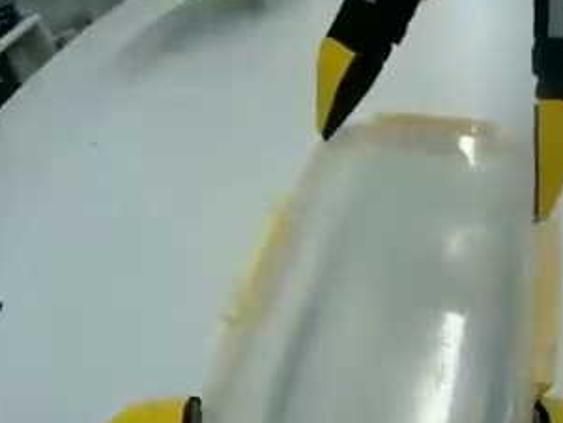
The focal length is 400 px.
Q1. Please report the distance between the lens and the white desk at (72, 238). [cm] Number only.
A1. 32.9

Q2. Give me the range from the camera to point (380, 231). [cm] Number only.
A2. 23.5

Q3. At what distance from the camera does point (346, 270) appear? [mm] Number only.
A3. 226

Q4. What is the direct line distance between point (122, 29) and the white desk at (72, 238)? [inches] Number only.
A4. 25.4

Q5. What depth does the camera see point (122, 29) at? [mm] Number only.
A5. 779

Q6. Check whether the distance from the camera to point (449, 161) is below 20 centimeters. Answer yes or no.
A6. No.

